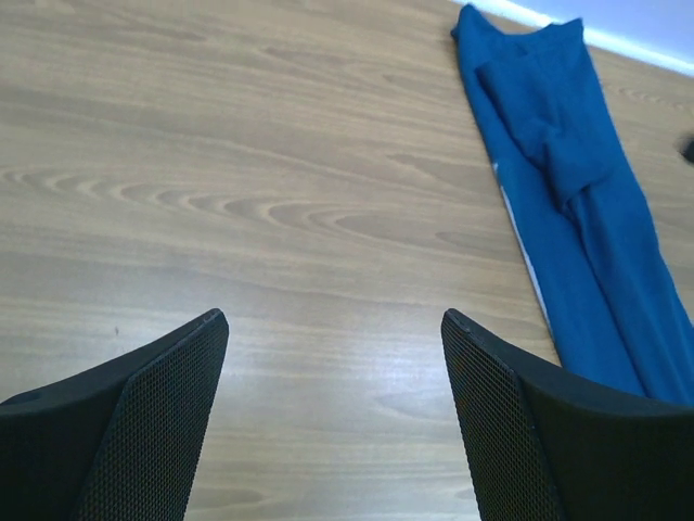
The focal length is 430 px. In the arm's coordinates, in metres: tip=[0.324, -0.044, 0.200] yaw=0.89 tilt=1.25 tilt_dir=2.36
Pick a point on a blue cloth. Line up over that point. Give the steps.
Blue cloth: pixel (622, 333)
Spot straight below the gripper: (272, 375)
Error right in the image ≈ 0.332 m
Error up in the image ≈ 0.045 m
Image right, in the arm's axes = (cos(yaw), sin(yaw)) = (cos(0.89), sin(0.89)) = (0.629, 0.777)
Image up, in the arm's axes = (-sin(yaw), cos(yaw)) = (-0.777, 0.629)
Move = error right · image right + error up · image up = 0.332 · (0.629, 0.777) + 0.045 · (-0.777, 0.629) = (0.174, 0.286) m
Target = tip + move = (0.324, -0.044) + (0.174, 0.286) = (0.498, 0.242) m
Distance to move = √(0.174² + 0.286²) = 0.335 m
Lined up to begin with (within 0.02 m)? 0.335 ≥ 0.02, so no
